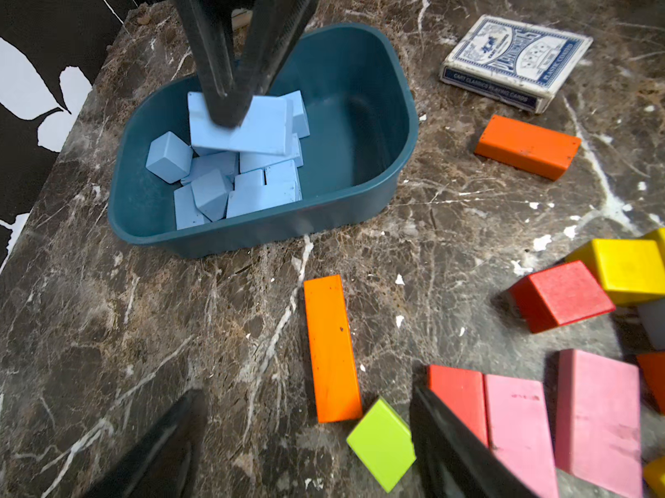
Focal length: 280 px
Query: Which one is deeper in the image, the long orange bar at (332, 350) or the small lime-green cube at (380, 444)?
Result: The long orange bar
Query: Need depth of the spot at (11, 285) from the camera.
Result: About 279mm
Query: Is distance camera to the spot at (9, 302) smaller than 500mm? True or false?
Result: True
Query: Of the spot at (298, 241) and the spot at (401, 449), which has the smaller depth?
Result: The spot at (401, 449)
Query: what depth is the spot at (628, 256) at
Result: About 176mm
